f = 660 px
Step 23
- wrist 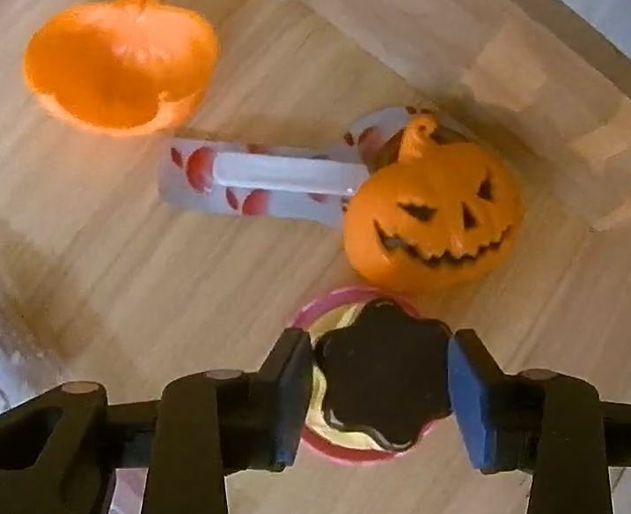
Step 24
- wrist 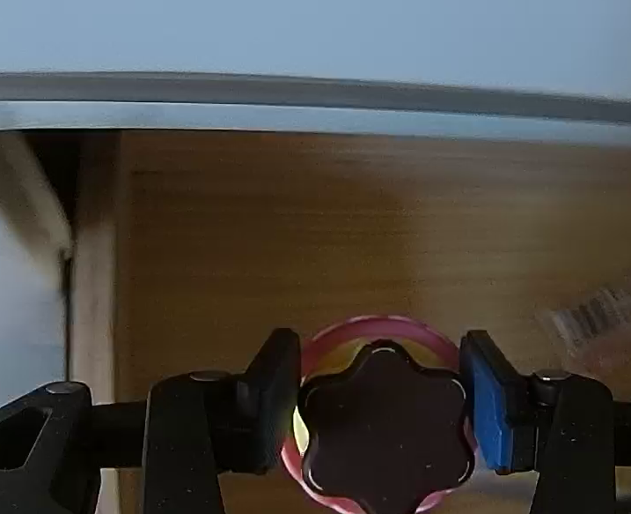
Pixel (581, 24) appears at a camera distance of 0.107 metres.
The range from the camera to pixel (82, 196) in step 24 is 0.179 metres.
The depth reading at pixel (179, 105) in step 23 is 0.188 metres.
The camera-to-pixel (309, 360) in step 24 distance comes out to 0.131 metres.
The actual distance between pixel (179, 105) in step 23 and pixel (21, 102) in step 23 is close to 0.061 metres.
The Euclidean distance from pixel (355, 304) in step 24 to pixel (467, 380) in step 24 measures 0.131 metres.
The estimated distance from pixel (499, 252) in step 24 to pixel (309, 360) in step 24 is 0.160 metres.
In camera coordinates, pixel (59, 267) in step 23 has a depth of 0.198 metres.
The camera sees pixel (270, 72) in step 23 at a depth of 0.221 metres.
